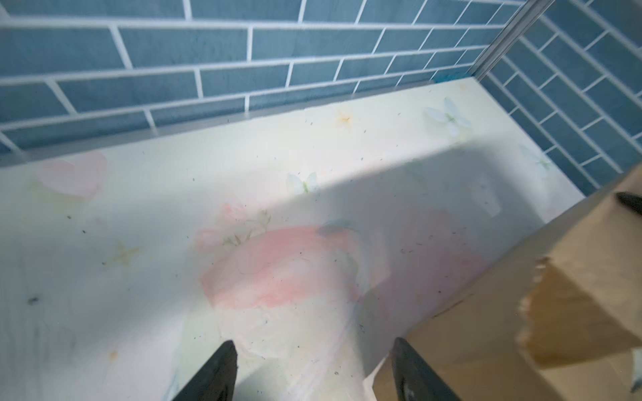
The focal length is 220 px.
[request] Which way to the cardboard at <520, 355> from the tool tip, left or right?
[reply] Right.
